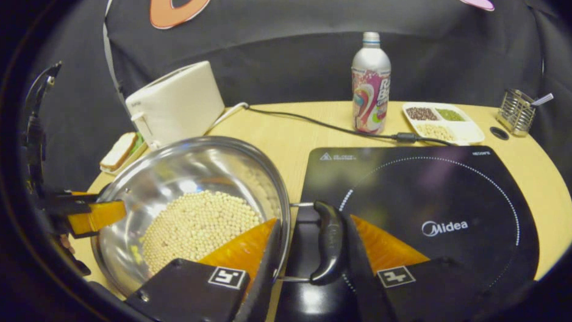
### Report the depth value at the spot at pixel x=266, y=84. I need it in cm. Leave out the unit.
56.2

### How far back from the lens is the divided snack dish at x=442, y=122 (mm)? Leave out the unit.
288

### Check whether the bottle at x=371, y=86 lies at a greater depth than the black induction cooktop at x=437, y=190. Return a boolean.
true

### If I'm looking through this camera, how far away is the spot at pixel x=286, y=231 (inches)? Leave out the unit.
5.3

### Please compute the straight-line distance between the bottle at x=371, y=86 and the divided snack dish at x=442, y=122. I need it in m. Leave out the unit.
0.188

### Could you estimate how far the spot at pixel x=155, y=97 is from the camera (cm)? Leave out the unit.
26.6

